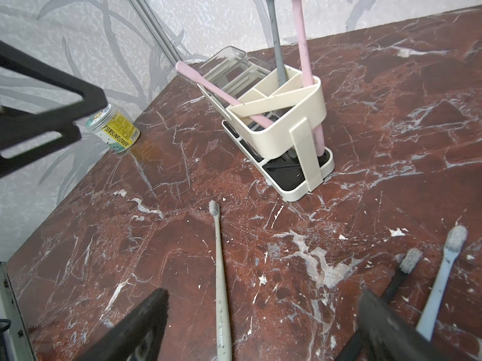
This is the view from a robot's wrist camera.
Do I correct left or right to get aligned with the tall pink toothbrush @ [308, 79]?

Right, that's it.

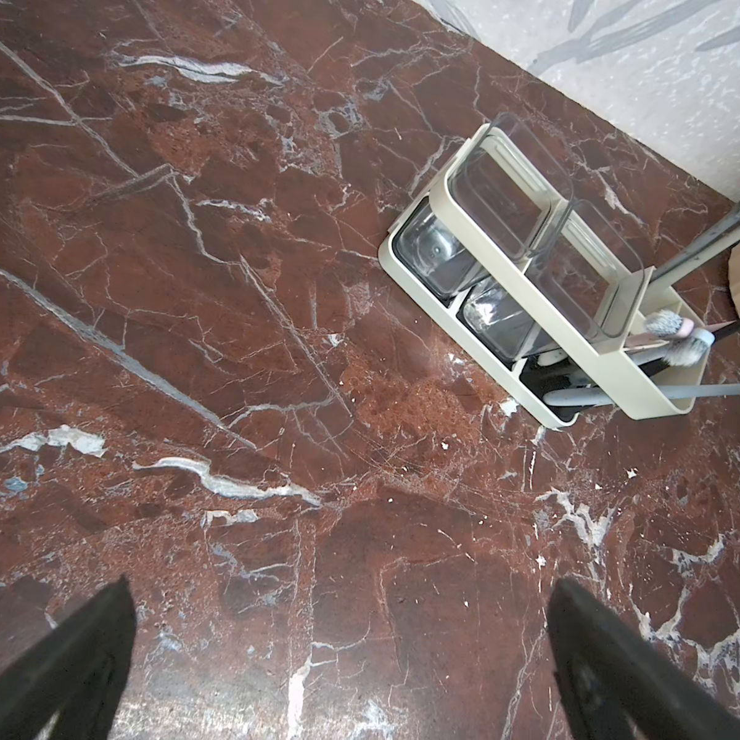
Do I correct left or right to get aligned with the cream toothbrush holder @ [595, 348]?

Right, that's it.

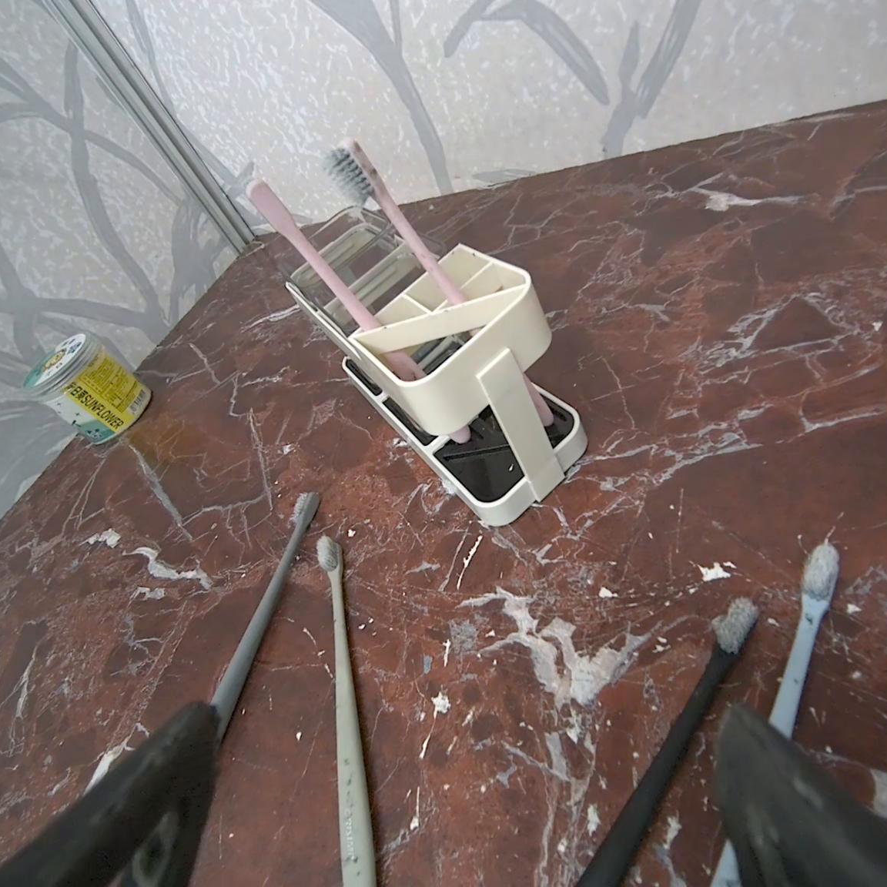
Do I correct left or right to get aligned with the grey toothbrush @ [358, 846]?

Left, that's it.

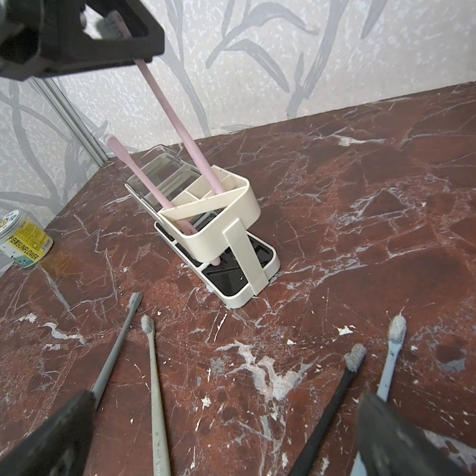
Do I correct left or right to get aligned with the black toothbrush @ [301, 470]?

Right, that's it.

